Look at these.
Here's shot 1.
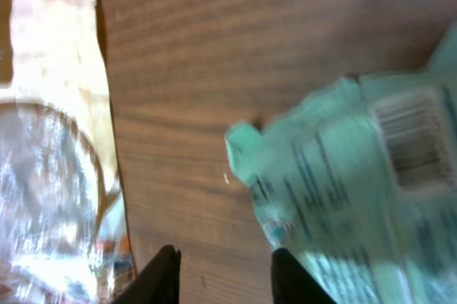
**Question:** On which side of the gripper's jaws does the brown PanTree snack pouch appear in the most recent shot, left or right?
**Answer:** left

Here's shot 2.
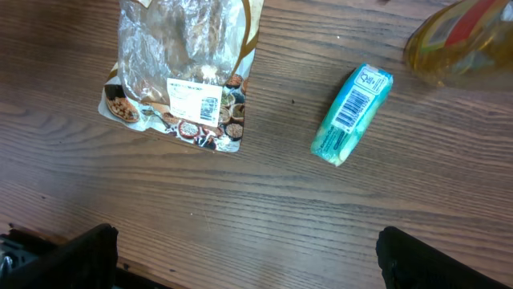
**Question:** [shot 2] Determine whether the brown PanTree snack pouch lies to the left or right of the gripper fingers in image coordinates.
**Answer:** left

